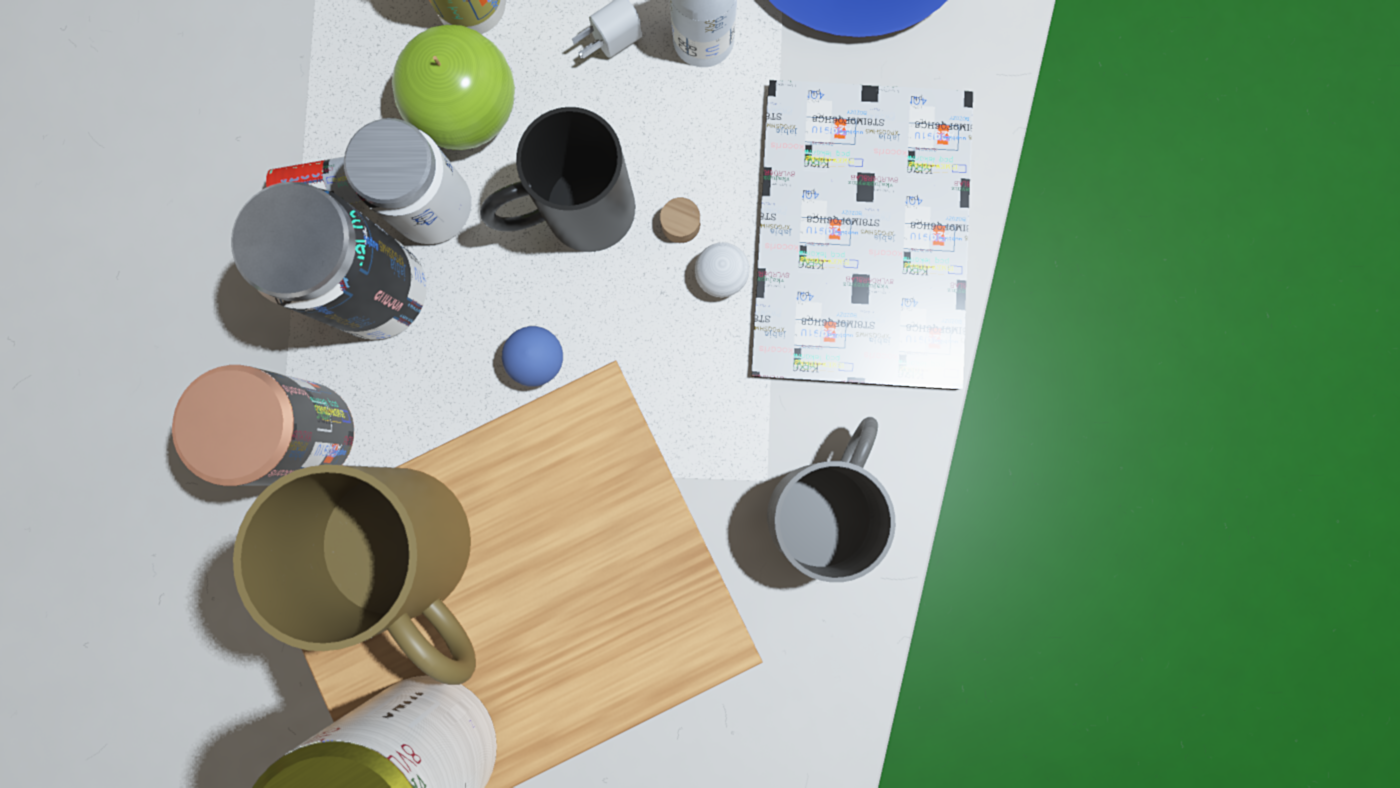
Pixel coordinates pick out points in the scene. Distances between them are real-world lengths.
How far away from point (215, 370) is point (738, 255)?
1.121ft

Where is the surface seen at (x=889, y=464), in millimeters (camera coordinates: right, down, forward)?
(135, 50, 681)

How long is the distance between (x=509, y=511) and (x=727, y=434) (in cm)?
25.2

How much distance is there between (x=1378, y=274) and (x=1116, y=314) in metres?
0.41

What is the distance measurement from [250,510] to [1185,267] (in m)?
1.47

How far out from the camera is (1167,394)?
146.9 centimetres

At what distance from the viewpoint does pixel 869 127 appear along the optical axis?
0.69 meters

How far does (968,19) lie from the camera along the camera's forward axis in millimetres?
711

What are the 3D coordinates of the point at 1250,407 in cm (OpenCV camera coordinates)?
(84.6, 2.1, 146.6)

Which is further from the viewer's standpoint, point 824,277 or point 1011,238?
point 1011,238

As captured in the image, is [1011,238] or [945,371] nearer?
[945,371]

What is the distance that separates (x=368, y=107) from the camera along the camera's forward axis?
2.324 ft

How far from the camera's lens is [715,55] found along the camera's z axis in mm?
692

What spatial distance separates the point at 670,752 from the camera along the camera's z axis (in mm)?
665

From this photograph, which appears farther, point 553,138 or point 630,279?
point 630,279

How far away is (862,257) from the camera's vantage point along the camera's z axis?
0.68 metres

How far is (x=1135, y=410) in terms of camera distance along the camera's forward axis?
146.7 centimetres

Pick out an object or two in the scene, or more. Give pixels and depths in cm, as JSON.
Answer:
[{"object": "cylinder", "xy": [680, 220], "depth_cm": 67.7}, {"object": "mug", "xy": [569, 175], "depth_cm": 69.8}]
